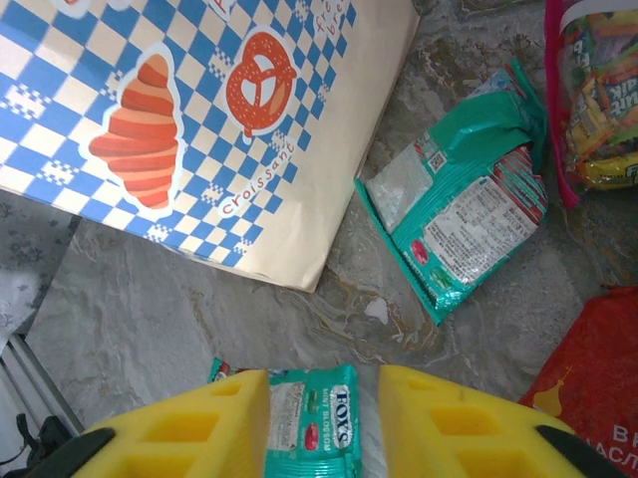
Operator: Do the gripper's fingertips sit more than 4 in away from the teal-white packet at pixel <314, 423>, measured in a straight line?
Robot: yes
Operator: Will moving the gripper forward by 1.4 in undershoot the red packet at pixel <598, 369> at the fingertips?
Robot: yes
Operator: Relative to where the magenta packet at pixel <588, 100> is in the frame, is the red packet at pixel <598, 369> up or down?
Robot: down
